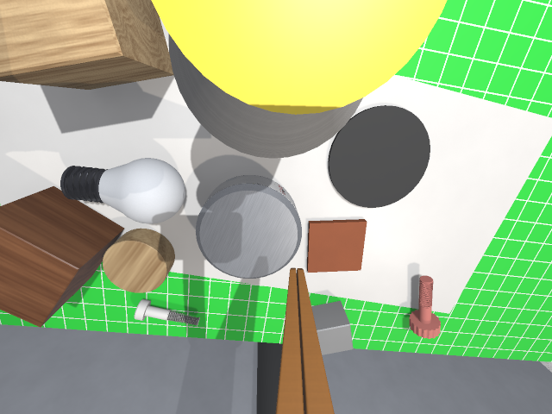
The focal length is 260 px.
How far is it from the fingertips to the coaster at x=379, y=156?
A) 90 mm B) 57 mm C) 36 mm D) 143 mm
D) 143 mm
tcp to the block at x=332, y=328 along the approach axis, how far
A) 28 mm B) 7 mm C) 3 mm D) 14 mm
A) 28 mm
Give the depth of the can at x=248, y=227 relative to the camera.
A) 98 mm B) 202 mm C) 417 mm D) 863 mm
B) 202 mm
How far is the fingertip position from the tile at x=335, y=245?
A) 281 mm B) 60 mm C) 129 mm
C) 129 mm
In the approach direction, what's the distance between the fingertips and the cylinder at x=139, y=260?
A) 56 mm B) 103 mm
A) 56 mm
